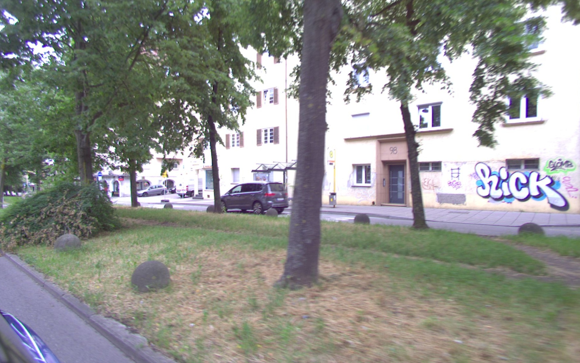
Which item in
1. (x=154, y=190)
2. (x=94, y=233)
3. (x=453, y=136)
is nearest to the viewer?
(x=94, y=233)

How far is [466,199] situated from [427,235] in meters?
11.5

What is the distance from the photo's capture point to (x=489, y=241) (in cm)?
568

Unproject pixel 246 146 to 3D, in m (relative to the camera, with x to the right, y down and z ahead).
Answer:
(-3.63, -2.84, 26.30)

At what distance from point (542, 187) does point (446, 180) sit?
12.6 feet

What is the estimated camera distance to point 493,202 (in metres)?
15.3

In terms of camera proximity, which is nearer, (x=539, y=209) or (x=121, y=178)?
(x=539, y=209)

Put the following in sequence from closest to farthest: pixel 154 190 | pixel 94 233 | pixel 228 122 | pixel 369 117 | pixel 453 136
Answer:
pixel 94 233, pixel 228 122, pixel 453 136, pixel 369 117, pixel 154 190

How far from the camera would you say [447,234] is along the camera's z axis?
21.4ft

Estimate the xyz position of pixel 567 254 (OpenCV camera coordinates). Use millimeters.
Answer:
(4457, 1139, 5195)

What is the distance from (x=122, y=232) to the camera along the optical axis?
8.45 metres

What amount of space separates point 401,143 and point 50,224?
16.5 m

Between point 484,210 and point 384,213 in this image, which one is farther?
point 484,210

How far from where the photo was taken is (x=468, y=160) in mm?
15936

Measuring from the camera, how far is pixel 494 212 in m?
14.5

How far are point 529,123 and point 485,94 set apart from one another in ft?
31.7

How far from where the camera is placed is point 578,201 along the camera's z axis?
13398 mm

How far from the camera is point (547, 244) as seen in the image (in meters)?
5.88

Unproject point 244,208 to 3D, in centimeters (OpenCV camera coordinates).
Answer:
(-235, 136, 1615)

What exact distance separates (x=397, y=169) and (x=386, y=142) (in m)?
1.72

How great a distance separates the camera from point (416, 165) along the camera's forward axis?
7996mm

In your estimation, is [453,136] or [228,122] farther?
[453,136]

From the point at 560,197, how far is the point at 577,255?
11221mm
